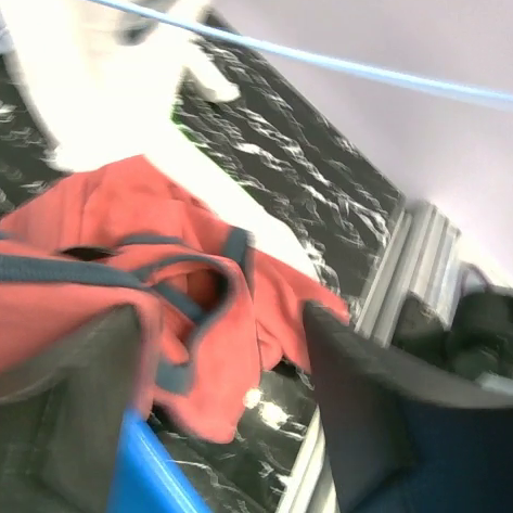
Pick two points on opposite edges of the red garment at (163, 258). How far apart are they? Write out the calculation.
Real span ~ 22.4 cm
Edge pixels: (86, 173), (264, 369)
Apparent span = sqrt((264 - 86)**2 + (369 - 173)**2) = 265 px
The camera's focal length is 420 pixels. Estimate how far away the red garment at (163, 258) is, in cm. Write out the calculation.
Depth = focal length * real span / apparent span = 420 * 22.4 / 265 = 35.5 cm
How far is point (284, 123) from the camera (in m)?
0.601
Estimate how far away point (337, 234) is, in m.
0.556
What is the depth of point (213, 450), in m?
0.360
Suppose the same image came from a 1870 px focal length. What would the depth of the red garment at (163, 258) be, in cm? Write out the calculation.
Depth = focal length * real span / apparent span = 1870 * 22.4 / 265 = 158.1 cm
